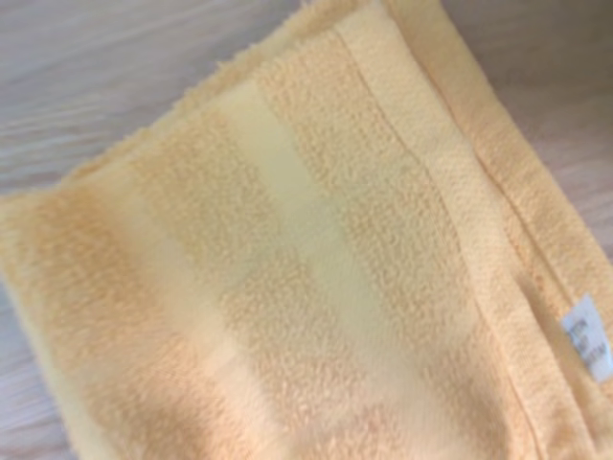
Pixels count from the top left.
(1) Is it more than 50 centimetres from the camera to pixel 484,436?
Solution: no
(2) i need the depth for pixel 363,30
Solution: about 22.6 centimetres
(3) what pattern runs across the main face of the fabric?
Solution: flat, smoother bands between fuzzy looped areas
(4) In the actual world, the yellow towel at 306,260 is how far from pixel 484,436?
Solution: about 9.0 centimetres
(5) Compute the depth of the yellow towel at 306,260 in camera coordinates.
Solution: about 21.1 centimetres
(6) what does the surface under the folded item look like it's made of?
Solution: It looks like wood or a wood-effect laminate, with a visible grain.
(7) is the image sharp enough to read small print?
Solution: No, the whole shot is blurry, so small print is hard to make out.
